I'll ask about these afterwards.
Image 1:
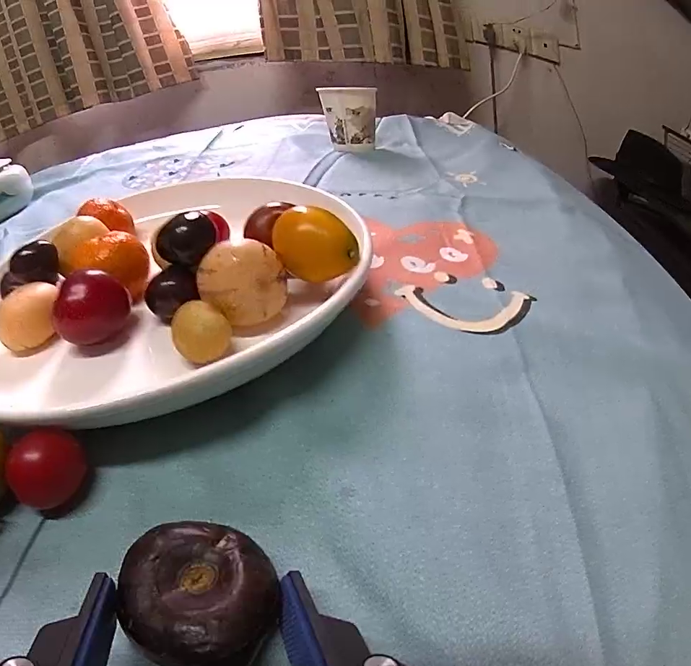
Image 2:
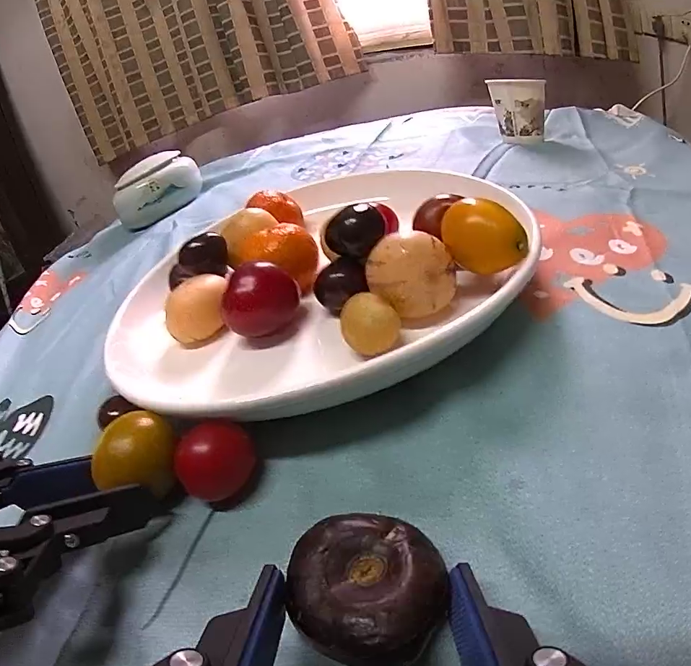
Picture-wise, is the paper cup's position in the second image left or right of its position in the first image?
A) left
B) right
B) right
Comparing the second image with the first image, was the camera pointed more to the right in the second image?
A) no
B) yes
A) no
